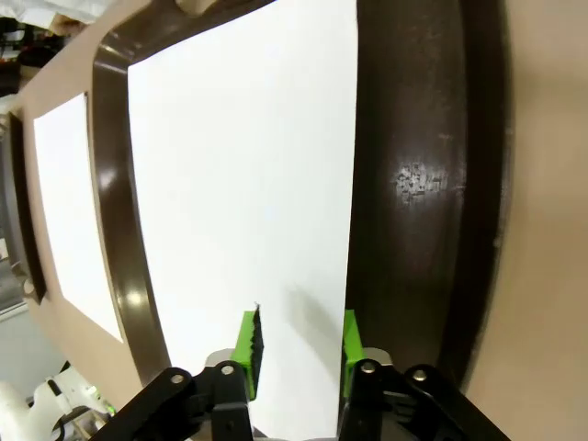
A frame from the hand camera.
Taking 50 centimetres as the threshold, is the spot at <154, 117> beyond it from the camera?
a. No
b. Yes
a. No
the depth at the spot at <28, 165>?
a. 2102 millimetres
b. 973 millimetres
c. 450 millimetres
c. 450 millimetres
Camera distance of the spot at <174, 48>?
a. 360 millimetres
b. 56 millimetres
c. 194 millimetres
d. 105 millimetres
c. 194 millimetres
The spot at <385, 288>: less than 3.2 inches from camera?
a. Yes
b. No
b. No
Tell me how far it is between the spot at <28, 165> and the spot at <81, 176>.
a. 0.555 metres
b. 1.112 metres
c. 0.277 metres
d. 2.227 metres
c. 0.277 metres
